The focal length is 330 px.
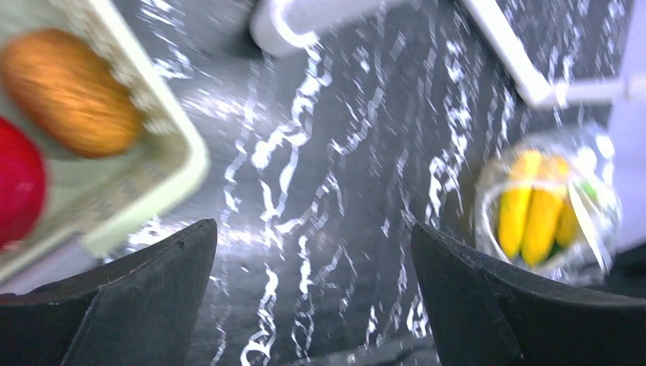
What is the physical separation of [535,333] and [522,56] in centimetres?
44.5

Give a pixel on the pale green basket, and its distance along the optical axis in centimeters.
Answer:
(179, 163), 15.9 centimeters

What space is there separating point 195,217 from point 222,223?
0.021 metres

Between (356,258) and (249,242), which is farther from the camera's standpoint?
(356,258)

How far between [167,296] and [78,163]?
0.461 feet

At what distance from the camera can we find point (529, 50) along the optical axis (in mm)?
464

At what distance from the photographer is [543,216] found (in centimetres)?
41.8

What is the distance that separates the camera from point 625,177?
68.2 centimetres

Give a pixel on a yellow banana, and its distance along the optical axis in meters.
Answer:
(533, 211), 0.425 meters

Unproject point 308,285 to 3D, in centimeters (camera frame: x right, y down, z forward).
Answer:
(-0.8, 9.1, 30.2)

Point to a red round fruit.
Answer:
[15,184]

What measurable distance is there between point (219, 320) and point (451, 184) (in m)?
0.301

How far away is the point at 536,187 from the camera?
0.426 metres

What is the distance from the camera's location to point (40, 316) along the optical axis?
55mm

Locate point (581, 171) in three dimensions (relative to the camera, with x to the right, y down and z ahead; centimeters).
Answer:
(32.6, -1.8, 40.1)

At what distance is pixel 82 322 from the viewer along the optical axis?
6.4 cm

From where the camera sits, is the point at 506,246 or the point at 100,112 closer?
the point at 100,112

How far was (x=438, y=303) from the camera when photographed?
11.4 cm

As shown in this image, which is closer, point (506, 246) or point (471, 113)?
point (471, 113)

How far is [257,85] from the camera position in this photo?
0.251m
